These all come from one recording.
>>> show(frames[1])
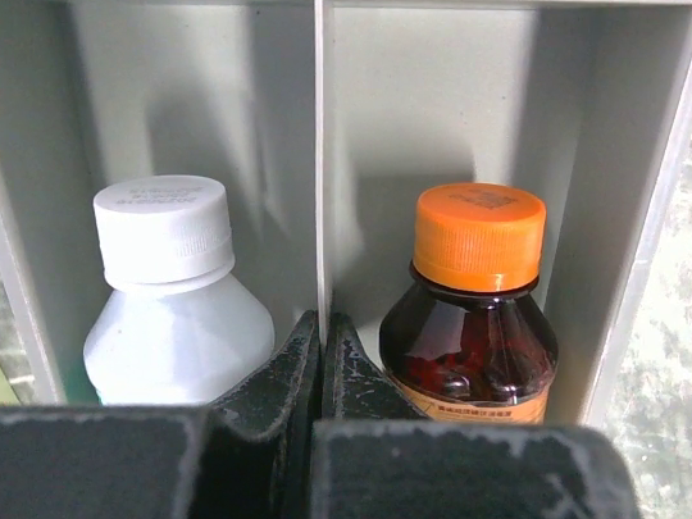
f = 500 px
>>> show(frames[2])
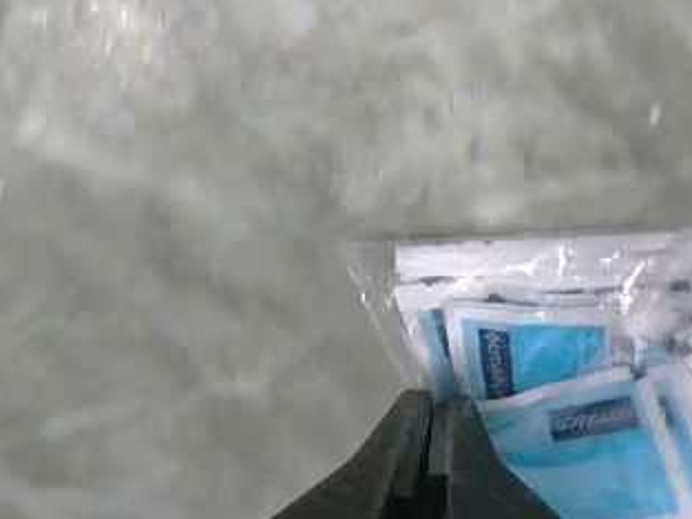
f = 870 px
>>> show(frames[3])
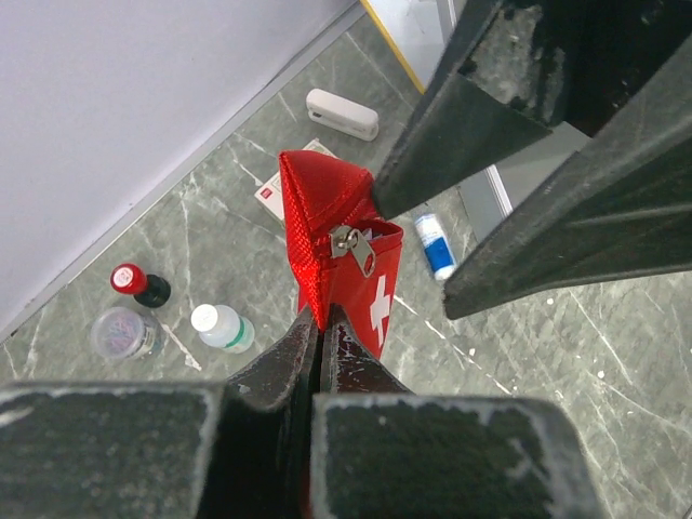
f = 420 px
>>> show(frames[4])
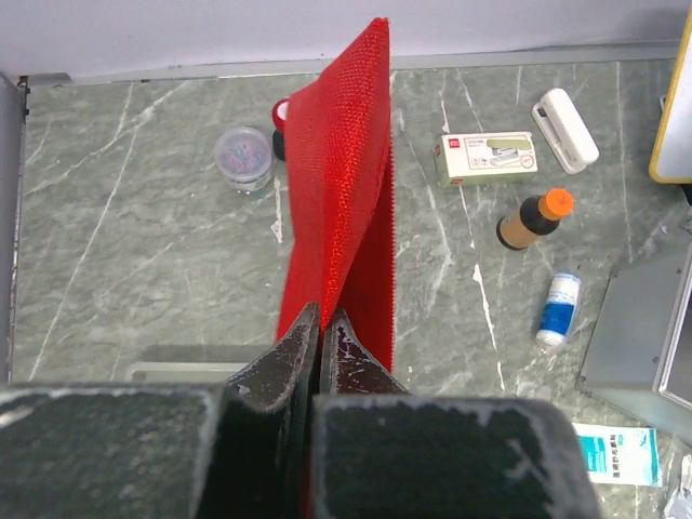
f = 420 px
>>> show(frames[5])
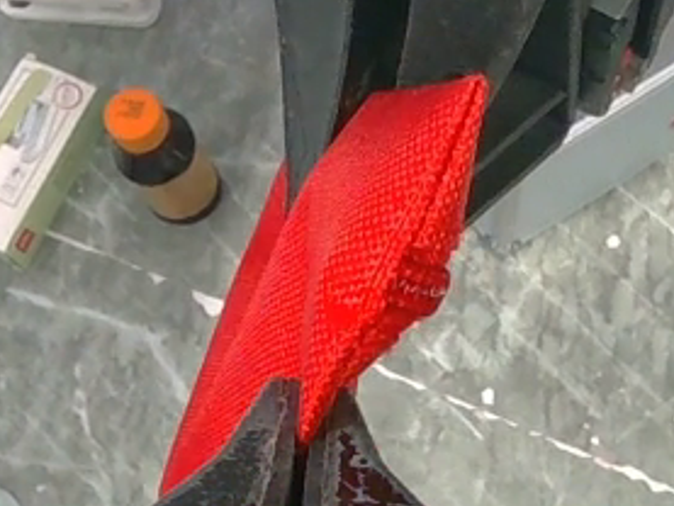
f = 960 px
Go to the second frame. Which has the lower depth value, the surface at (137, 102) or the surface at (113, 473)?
the surface at (137, 102)
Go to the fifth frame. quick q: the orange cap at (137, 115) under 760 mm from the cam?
yes
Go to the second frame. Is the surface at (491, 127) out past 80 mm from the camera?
yes
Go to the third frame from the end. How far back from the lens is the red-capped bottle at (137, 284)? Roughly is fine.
488 mm
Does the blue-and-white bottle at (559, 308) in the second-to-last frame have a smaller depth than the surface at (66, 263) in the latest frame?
yes
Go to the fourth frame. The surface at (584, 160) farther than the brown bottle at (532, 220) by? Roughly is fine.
68 mm
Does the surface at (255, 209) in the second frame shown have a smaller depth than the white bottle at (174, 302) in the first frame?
no
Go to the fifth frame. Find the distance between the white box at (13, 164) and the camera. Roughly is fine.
547 mm
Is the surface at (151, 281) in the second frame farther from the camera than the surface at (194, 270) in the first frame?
yes
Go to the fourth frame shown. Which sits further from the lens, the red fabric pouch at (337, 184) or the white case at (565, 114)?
the white case
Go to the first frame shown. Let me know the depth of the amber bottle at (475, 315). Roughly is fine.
106 mm
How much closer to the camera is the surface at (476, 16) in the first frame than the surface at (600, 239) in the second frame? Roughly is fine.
21 mm
